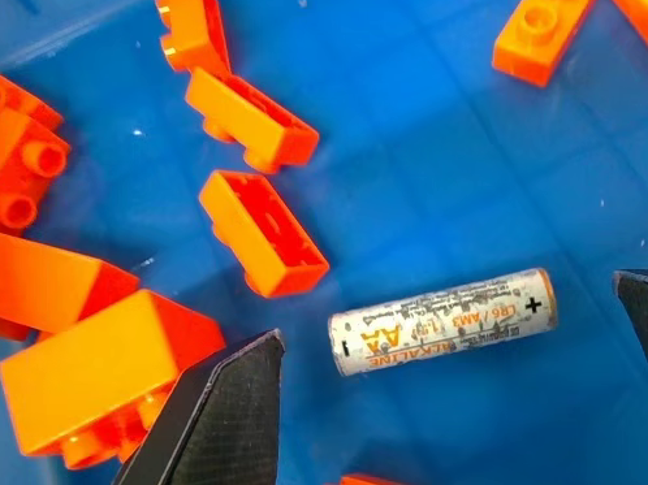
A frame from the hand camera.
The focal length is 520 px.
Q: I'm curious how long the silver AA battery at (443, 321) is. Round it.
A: 0.05 m
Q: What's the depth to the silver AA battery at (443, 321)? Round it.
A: 0.11 m
